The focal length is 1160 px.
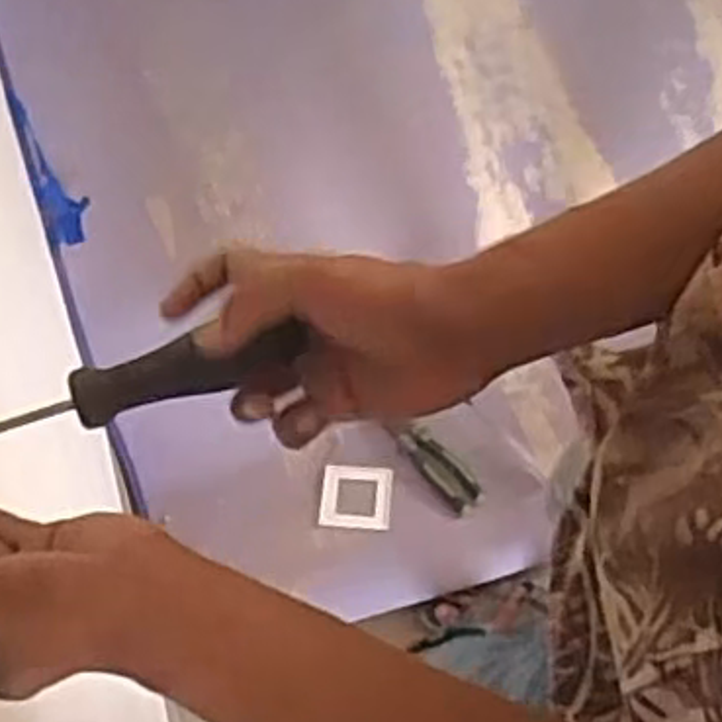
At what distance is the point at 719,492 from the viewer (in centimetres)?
40.9

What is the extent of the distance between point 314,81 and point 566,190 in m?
0.35

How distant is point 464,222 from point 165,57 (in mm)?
450

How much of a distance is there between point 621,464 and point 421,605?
95.8cm

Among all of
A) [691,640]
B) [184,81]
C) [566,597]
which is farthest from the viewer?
[184,81]

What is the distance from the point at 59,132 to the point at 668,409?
102.2 cm

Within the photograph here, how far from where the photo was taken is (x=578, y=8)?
4.746ft

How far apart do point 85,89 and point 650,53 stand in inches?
26.94

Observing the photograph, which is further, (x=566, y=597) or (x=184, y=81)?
(x=184, y=81)

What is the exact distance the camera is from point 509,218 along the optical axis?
152.7 centimetres

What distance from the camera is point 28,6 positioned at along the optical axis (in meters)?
1.33

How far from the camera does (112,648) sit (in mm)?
422

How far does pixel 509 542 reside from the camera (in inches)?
56.91

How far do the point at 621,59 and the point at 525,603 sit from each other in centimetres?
67.2

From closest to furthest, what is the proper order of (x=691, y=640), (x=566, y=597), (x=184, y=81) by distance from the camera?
(x=691, y=640)
(x=566, y=597)
(x=184, y=81)

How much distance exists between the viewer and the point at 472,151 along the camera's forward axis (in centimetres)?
149.0

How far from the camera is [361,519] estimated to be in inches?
56.76

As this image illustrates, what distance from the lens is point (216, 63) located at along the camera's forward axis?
144.0cm

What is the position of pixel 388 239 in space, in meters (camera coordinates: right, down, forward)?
(0.035, -0.162, 1.547)

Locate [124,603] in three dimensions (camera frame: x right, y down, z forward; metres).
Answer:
(-0.088, 0.090, 0.426)

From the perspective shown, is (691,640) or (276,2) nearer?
(691,640)

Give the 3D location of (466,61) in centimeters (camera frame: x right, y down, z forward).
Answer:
(13.2, -38.0, 147.3)
